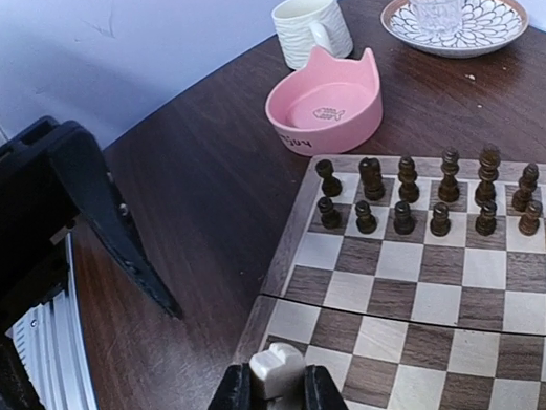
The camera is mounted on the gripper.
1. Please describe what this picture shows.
The picture shows a dark wooden table holding a chessboard with dark pieces, a pink cat-eared bowl, a white mug and a patterned plate with a clear glass on it, with black gripper parts in the foreground.
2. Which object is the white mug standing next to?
The white mug is standing next to a pink bowl with cat ears.
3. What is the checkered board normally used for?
The checkered board is normally used for playing chess.
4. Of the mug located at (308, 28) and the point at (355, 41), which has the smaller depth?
the mug located at (308, 28)
